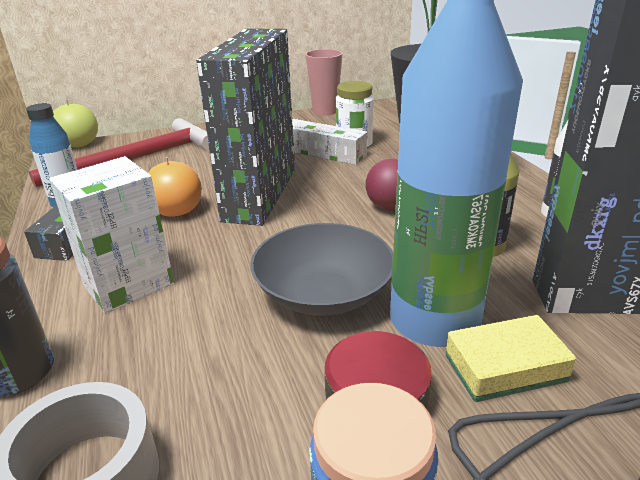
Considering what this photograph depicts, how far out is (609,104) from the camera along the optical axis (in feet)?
1.369

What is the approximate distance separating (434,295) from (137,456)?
0.262 metres

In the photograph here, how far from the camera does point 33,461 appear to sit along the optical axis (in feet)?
1.259

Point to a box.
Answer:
[329,142]

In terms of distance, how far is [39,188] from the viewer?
79.8cm

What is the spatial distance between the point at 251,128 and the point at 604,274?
15.57 inches

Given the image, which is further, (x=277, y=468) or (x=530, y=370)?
(x=530, y=370)

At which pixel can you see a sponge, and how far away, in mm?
(508, 358), 438 mm

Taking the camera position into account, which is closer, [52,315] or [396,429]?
[396,429]

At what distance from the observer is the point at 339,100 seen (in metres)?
0.849

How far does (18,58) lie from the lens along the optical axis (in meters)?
0.932

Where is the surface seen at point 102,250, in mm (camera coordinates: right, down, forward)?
(-208, 10, 516)

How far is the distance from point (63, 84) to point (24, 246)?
1.436ft

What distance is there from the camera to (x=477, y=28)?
14.41 inches

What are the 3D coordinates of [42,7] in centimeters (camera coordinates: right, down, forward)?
(-46.6, -39.0, 90.6)

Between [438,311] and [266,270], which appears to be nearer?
[438,311]

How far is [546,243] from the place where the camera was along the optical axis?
53.1 cm

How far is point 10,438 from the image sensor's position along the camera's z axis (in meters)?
0.362

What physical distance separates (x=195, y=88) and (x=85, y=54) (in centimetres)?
20.0
